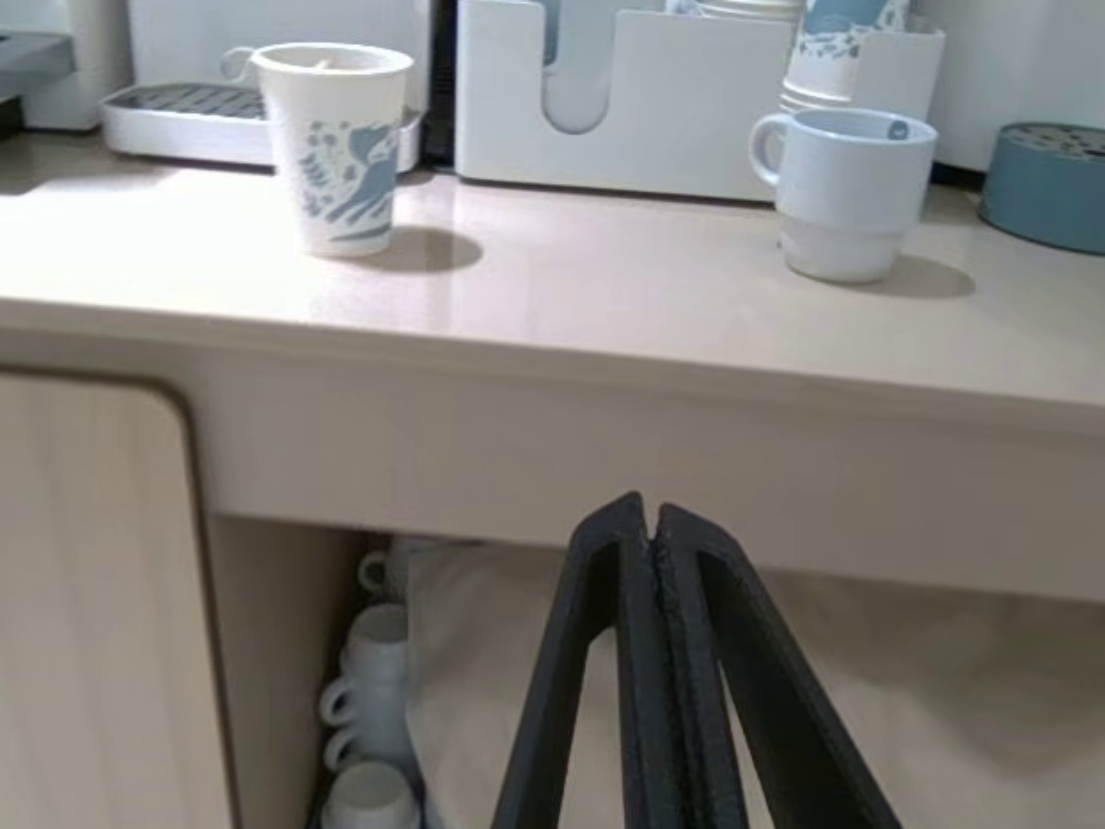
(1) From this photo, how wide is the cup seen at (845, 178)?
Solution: 2.9 inches
